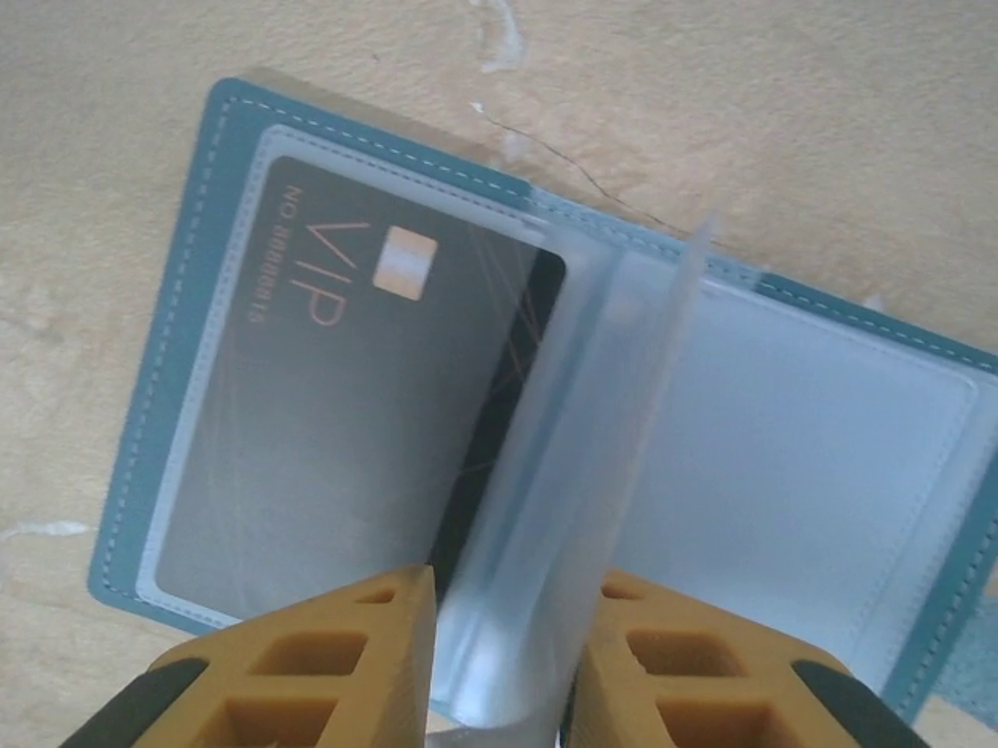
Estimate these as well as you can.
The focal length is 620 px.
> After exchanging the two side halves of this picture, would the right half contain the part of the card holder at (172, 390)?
Yes.
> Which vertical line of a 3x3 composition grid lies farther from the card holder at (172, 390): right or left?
Right.
